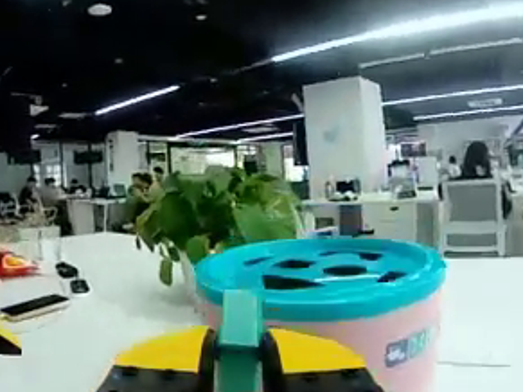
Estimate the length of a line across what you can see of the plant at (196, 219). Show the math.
Physical span ≈ 34.2 cm
Opposite edges: (137, 242), (287, 185)
Span in pixels = sqrt((287 - 137)^2 + (242 - 185)^2) = 160 px
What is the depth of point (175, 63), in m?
4.903
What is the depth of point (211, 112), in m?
6.165
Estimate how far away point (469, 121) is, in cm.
529.7
